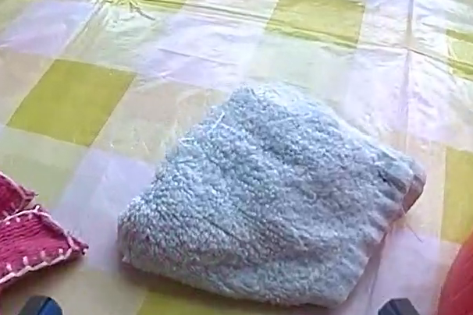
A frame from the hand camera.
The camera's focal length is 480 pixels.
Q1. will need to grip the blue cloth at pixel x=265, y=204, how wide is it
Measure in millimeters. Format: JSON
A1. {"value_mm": 90}

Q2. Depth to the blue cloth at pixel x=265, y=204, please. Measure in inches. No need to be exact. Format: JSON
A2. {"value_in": 7}

